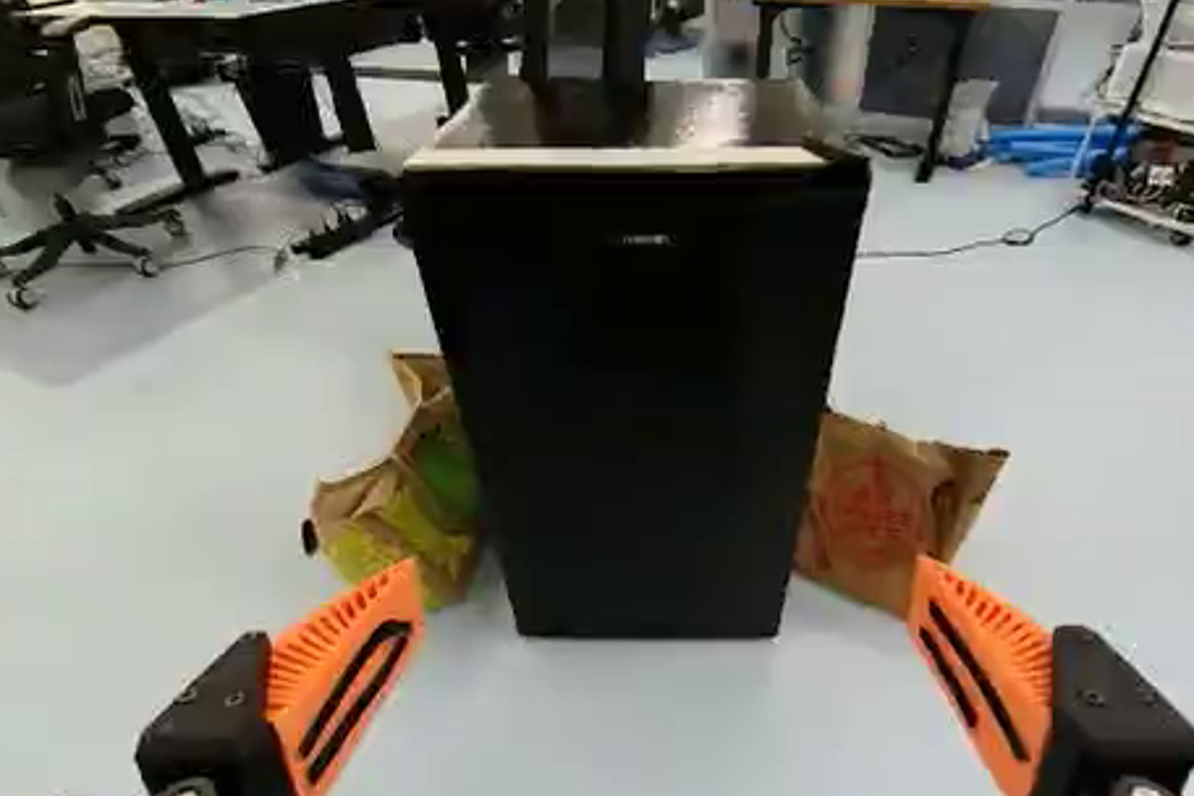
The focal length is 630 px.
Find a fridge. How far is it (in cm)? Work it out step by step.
Position in the image: (634, 362)
Opposite edges: (446, 358), (831, 358)
Apparent span = 831 − 446 = 385 px
Real span ≈ 44.3 cm
Distance from the camera = focal length × real span ÷ apparent span = 630 × 44.3 ÷ 385 = 72.5 cm
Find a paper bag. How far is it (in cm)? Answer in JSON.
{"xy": [417, 485], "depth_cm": 111.2}
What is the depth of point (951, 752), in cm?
94.9
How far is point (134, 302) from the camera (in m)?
2.080
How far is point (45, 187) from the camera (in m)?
2.068
